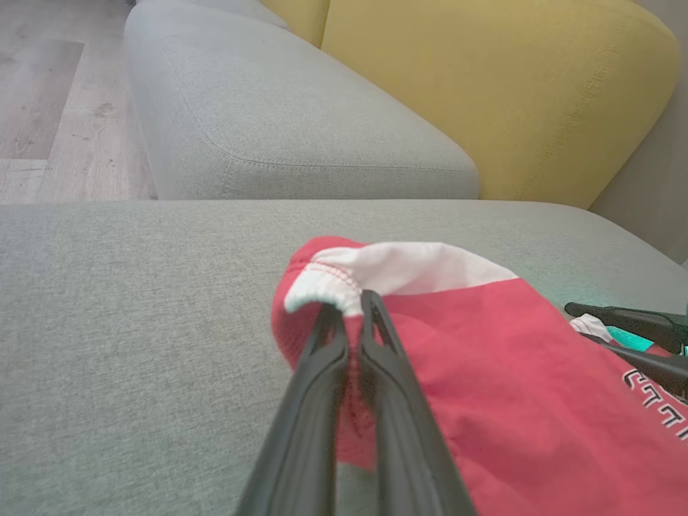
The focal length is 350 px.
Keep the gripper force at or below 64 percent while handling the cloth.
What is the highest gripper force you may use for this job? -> 64 percent
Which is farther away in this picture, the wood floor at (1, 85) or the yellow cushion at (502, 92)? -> the wood floor
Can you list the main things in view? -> Sofa, red and white garment, dark grippers, floor, wall
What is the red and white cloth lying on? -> The red and white cloth is on the grey seat of the sofa.
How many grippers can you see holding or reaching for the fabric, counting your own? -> There are two grippers.
